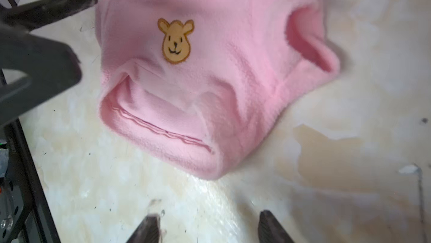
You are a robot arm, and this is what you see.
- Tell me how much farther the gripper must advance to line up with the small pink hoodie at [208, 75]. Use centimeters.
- Looks like 7.1 centimeters.
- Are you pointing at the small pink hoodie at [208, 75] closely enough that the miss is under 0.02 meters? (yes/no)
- No.
